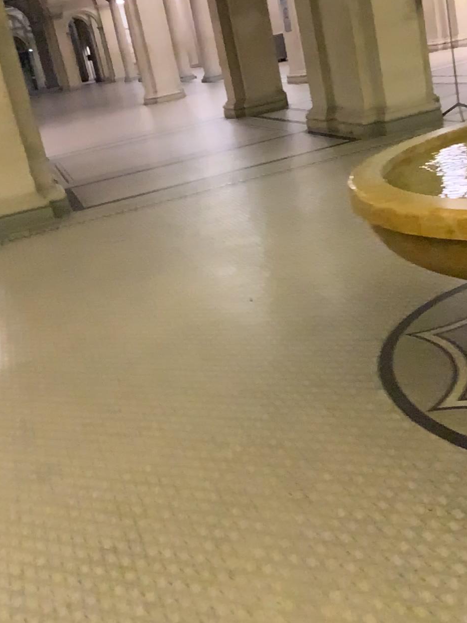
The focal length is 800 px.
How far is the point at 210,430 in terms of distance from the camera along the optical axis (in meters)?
3.07

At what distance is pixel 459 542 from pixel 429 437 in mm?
557

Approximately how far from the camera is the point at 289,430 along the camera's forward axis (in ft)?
9.66

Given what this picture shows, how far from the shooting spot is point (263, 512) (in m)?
2.49

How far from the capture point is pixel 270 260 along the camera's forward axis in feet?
16.0

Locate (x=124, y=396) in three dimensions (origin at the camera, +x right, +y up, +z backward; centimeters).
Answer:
(-47, -36, -353)

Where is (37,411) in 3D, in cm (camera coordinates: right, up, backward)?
(-85, -43, -357)

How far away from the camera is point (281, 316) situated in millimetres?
4018

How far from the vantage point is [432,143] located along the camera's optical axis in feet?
11.2

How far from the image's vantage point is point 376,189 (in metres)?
2.73

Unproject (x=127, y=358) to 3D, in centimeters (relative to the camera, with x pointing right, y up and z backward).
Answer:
(-51, -22, -393)

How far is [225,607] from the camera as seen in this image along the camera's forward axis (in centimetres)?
214

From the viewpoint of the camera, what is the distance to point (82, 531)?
8.55ft

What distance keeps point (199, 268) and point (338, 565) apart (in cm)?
301

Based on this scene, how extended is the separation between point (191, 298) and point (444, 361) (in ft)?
5.85
